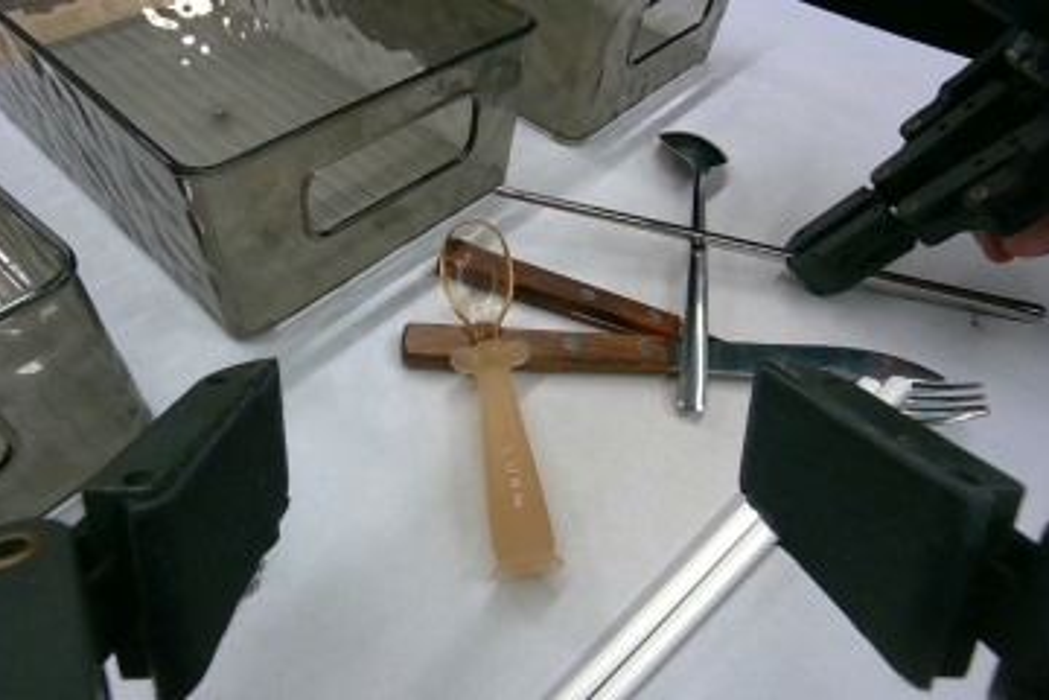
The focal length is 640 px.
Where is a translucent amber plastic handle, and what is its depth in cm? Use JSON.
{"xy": [523, 546], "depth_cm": 17.8}
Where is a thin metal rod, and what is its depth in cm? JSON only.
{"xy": [977, 301], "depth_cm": 26.8}
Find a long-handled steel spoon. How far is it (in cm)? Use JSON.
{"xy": [692, 147], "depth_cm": 31.6}
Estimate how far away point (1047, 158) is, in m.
0.199
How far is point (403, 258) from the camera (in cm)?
26.7
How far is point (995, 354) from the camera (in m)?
0.260
